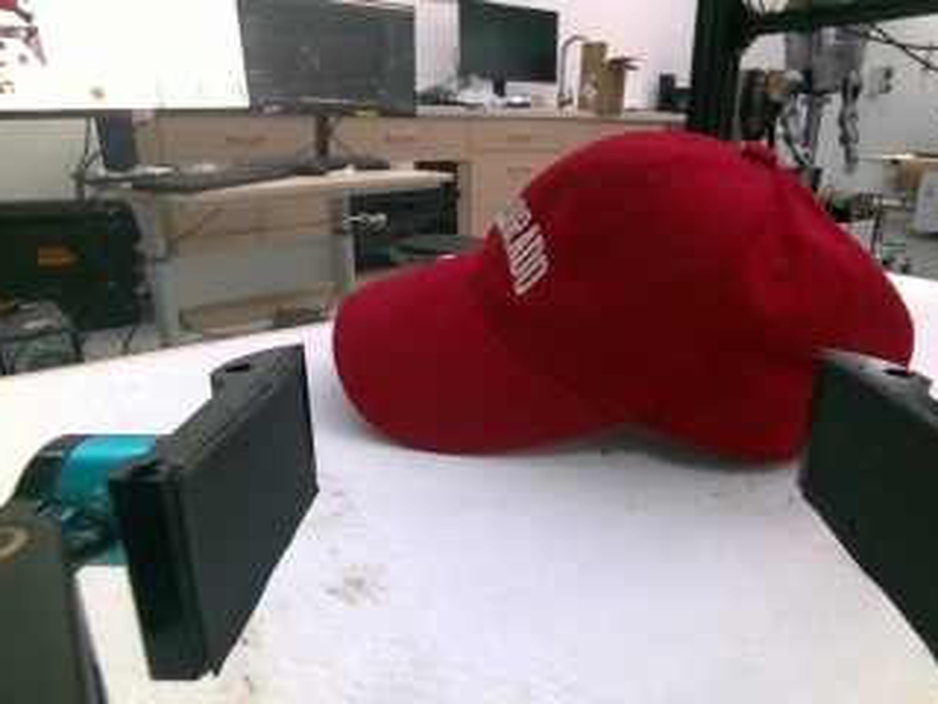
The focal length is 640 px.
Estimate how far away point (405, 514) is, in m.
0.230
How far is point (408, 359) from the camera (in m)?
0.278
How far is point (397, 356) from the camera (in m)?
0.280
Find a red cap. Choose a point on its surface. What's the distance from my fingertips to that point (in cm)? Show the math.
Where the fingertips would meet: pixel (553, 388), depth ≈ 11.2 cm
Red cap: pixel (652, 294), depth ≈ 24.1 cm
Forward = object depth − fingertip depth = 24.1 − 11.2 = 12.9 cm
Right of the fingertips ≈ 5.0 cm
Down from the fingertips ≈ -2.8 cm
Distance = √(forward² + right² + down²) = √(12.9² + 5.0² + (-2.8)²) = 14.1 cm
